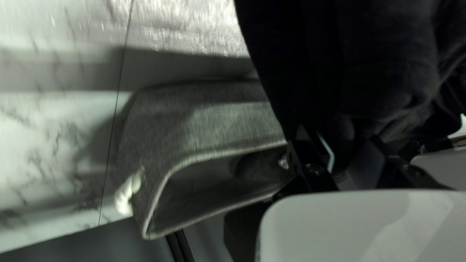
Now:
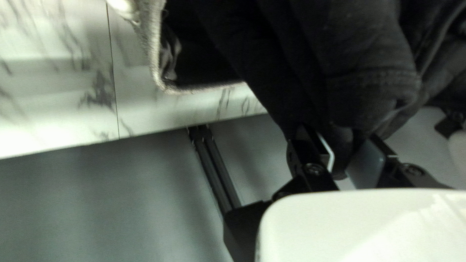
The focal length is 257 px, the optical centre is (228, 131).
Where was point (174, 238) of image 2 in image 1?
out of view
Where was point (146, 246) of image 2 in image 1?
out of view
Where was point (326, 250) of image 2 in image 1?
on the gripper
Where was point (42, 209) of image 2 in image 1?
out of view
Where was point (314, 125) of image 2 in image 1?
on the gripper
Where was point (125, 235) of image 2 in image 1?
out of view
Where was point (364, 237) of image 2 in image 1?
on the gripper
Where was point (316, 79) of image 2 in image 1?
moved
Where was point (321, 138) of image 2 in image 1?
on the gripper
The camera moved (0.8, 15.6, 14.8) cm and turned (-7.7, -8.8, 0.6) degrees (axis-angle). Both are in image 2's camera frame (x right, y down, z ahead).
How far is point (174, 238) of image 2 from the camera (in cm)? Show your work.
In image 1: out of view, so can't triangulate
Depth by eye ≈ 44.1 cm
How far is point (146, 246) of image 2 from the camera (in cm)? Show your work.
In image 1: out of view, so can't triangulate
Depth by eye ≈ 42.3 cm
